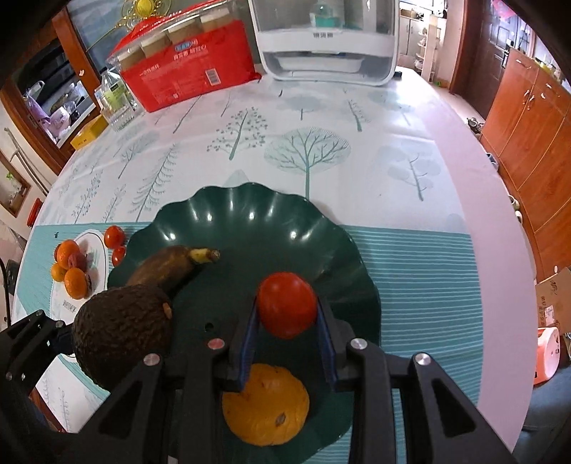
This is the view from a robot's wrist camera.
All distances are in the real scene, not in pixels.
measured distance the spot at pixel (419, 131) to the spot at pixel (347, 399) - 12.7 inches
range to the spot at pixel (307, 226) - 6.5 inches
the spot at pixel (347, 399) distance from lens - 4.2 inches
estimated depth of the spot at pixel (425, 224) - 6.9 inches
